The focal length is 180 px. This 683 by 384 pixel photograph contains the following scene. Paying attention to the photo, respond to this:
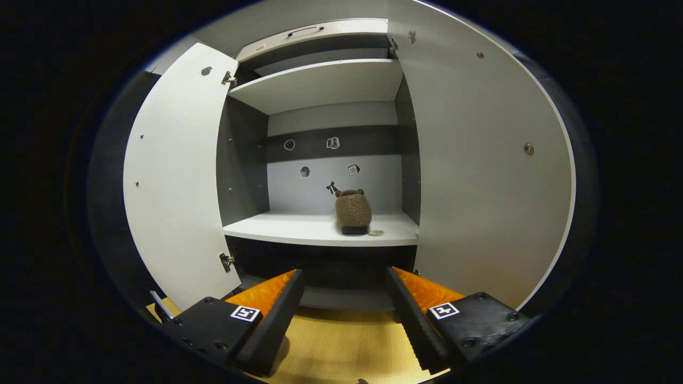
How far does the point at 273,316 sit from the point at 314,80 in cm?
55.3

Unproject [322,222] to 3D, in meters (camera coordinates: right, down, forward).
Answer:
(-0.055, 0.078, 0.449)

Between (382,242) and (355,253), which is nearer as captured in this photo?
(382,242)

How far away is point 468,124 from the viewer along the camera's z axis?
0.112 metres

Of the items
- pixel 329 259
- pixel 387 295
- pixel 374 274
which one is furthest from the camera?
pixel 329 259

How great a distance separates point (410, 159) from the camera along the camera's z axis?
426 millimetres

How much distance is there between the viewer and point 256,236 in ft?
1.124

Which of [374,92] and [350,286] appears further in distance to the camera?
[374,92]

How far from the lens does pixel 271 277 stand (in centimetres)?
43.2

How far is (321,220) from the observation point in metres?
0.469

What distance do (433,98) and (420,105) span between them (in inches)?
2.21

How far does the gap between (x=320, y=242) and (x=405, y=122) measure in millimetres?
422

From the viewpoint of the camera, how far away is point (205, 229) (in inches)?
11.77

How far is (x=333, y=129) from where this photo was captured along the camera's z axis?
1.842 ft

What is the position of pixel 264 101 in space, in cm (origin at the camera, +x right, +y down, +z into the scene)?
(-27.2, -37.5, 45.9)

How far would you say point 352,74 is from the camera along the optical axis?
0.352m

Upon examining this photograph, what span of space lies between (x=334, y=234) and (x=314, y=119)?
0.477 meters

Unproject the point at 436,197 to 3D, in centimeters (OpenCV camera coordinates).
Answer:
(13.0, 0.2, 21.0)

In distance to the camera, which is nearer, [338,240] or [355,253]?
[338,240]

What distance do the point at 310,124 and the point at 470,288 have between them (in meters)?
0.663

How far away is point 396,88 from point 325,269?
0.698m

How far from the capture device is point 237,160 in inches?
17.19

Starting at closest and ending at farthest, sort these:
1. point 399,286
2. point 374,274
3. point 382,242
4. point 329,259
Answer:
1. point 399,286
2. point 382,242
3. point 374,274
4. point 329,259
